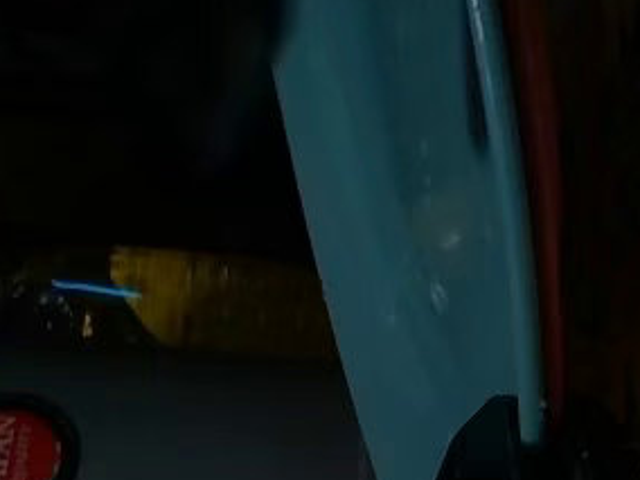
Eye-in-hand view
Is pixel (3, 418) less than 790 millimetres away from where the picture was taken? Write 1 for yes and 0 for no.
1
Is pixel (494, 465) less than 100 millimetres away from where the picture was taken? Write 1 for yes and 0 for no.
1
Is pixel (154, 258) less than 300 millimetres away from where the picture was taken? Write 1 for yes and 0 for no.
0
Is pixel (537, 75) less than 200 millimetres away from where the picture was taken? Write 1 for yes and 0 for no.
1
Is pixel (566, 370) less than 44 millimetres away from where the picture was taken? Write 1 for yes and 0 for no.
0
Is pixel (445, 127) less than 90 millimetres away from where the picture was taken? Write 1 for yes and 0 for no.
0
